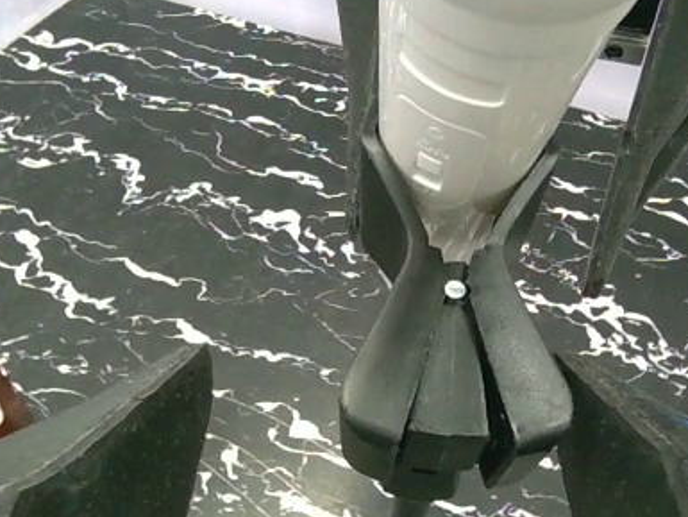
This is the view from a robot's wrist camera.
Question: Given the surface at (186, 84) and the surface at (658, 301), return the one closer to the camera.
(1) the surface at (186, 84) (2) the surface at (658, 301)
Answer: 2

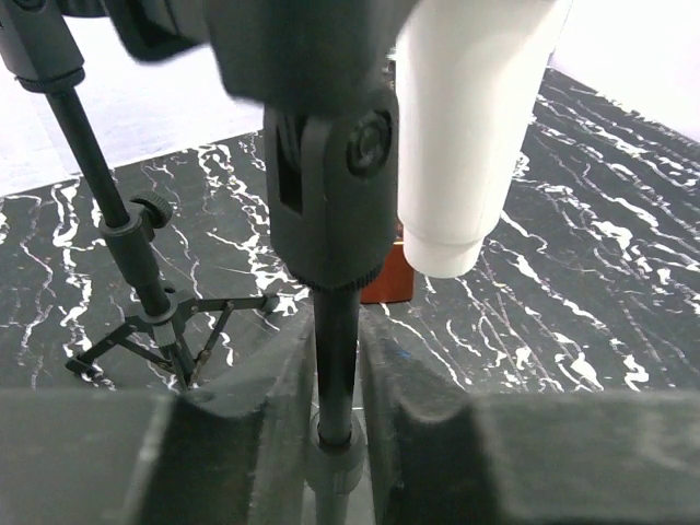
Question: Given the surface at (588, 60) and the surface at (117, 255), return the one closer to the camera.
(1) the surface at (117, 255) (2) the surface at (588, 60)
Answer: 1

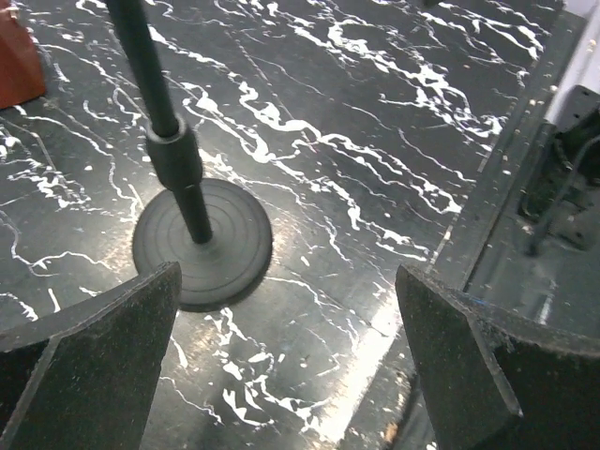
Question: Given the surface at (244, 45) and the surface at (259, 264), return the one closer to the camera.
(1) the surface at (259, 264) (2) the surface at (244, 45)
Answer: 1

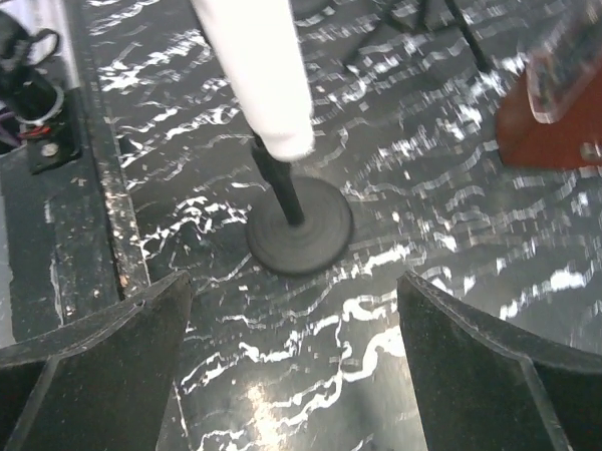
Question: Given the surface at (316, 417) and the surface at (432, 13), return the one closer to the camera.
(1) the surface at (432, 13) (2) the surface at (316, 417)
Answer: 2

